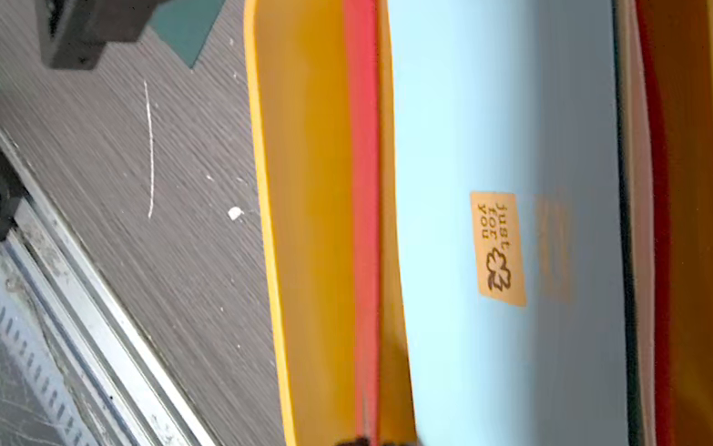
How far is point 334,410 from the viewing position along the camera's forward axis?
0.264m

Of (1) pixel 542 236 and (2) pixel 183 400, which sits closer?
(1) pixel 542 236

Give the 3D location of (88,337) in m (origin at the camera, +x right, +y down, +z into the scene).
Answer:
(-0.189, 0.072, 0.468)

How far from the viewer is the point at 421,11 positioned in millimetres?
219

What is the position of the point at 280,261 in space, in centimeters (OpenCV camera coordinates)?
(-3.0, 1.3, 25.3)

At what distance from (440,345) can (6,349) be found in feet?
1.396

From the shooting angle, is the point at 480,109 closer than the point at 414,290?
Yes

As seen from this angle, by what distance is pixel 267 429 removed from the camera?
0.378 m

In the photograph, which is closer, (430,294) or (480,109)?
(480,109)

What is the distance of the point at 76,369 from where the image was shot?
47.6 centimetres

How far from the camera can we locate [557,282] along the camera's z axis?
18.6cm

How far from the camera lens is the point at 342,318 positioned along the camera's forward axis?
10.52 inches

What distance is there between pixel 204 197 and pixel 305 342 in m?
0.144

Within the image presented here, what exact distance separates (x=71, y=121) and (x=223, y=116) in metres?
0.150

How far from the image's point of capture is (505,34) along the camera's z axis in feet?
0.608

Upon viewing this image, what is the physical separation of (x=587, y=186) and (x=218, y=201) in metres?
0.243

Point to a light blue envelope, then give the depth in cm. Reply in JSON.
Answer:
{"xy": [500, 102], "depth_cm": 19.5}

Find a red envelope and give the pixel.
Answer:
(359, 47)

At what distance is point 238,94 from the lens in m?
0.339
